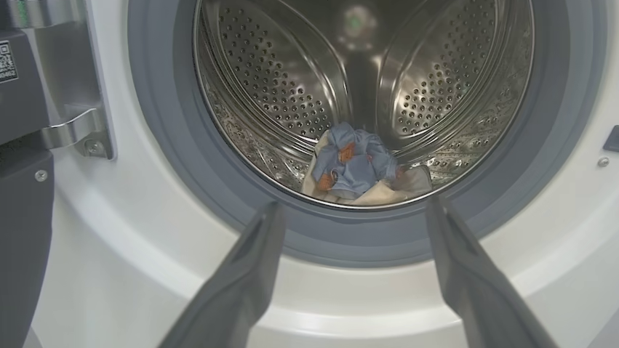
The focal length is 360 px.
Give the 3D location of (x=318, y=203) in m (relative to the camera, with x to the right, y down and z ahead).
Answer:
(0.011, 0.031, 0.373)

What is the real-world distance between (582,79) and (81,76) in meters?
0.332

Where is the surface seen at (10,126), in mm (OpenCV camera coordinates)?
(-158, -26, 205)

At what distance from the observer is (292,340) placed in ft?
1.197

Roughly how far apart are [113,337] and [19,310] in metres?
0.154

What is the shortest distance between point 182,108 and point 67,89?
0.219ft

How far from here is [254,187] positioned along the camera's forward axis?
1.103 feet

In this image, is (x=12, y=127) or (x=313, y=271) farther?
(x=313, y=271)

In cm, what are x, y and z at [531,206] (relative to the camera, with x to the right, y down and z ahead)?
(19.0, 3.0, 28.2)

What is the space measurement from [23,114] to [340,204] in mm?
261

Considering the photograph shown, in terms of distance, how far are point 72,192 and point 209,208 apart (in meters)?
0.097

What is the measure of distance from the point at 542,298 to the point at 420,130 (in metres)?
0.334

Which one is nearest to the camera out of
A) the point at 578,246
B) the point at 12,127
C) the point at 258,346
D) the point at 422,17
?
the point at 12,127

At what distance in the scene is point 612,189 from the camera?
26.1 centimetres

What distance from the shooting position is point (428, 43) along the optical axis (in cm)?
51.4

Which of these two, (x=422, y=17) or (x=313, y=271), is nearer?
(x=313, y=271)

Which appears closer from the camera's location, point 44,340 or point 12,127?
point 12,127

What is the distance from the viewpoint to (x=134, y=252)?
12.47 inches

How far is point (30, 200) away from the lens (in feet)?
0.762

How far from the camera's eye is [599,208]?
0.891 ft

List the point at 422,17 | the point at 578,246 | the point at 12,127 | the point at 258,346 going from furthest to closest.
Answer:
the point at 422,17
the point at 258,346
the point at 578,246
the point at 12,127

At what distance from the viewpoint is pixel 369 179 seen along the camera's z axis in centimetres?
40.2

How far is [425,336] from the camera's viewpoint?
0.351 metres
